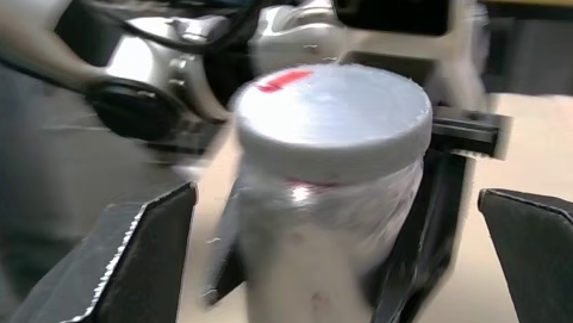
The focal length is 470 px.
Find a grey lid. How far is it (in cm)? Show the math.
Location: (322, 123)
Edge pixels: (236, 124), (430, 124)
Span in pixels = 430 - 236 = 194 px
True span ≈ 4.2 cm
Distance from the camera = focal length · true span / span in pixels = 470 · 4.2 / 194 = 10.2 cm
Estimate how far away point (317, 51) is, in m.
0.23
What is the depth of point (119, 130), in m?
0.33
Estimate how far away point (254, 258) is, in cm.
10.9
